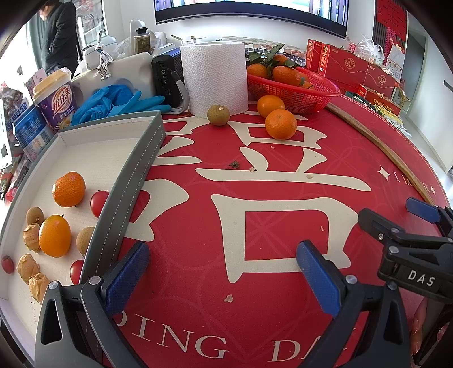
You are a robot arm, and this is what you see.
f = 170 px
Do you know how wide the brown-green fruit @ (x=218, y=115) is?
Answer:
2.7 centimetres
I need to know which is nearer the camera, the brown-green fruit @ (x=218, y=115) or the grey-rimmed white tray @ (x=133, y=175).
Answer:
The grey-rimmed white tray
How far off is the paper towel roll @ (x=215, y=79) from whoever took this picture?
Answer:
17.0 centimetres
